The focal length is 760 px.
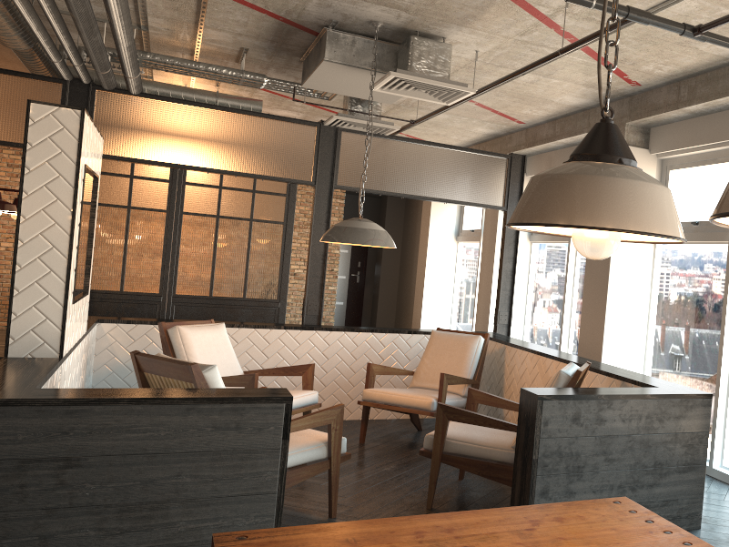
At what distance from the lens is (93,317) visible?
6987 mm

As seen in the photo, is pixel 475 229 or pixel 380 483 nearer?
pixel 380 483

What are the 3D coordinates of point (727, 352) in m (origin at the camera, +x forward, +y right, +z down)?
(5.34, 2.70, 0.62)

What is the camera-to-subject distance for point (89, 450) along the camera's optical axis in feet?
11.6

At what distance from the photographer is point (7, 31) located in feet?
20.0

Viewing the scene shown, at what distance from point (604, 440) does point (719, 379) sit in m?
1.89

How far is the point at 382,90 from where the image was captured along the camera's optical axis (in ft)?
19.3

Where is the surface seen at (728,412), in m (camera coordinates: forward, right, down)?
(5.34, 2.71, 1.09)

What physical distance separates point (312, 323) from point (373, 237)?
2.72 m

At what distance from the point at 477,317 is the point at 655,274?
3.31m

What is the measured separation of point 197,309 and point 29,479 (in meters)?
5.31

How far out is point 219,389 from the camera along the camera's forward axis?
380 cm

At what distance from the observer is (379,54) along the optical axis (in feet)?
19.5

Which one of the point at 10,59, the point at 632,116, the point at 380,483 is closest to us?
the point at 380,483

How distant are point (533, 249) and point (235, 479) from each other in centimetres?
622

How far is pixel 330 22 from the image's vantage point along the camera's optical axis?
5727 mm

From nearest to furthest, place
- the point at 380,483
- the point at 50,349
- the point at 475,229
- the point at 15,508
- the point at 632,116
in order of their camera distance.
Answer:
1. the point at 15,508
2. the point at 50,349
3. the point at 380,483
4. the point at 632,116
5. the point at 475,229

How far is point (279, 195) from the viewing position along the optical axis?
887 cm

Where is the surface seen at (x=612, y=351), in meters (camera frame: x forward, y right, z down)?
(6.44, 2.11, 0.70)

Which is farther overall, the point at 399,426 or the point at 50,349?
the point at 399,426

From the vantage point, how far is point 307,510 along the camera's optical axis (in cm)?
470

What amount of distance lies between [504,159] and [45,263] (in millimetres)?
4891

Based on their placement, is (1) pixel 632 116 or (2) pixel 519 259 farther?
(2) pixel 519 259
